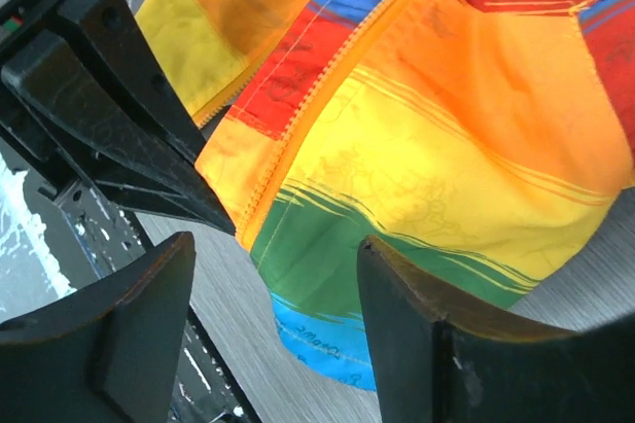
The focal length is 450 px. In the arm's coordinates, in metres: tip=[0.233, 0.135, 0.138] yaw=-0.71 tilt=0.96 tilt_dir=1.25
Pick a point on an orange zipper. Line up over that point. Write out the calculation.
Orange zipper: at (369, 29)
Going straight down, the gripper lands at: (321, 232)
Error right in the picture ≈ 0.022 m
Error up in the picture ≈ 0.080 m
Picture right, in the arm's axes = (cos(yaw), sin(yaw)) = (cos(-0.71), sin(-0.71)) = (0.758, -0.652)
Picture up, in the arm's axes = (-sin(yaw), cos(yaw)) = (0.652, 0.758)
Move = error right × picture right + error up × picture up = 0.022 × (0.758, -0.652) + 0.080 × (0.652, 0.758) = (0.069, 0.046) m
Goal = tip + move = (0.233, 0.135) + (0.069, 0.046) = (0.302, 0.181) m
Distance to move = √(0.069² + 0.046²) = 0.083 m
Lined up before moving (within 0.02 m)? 0.083 ≥ 0.02, so no
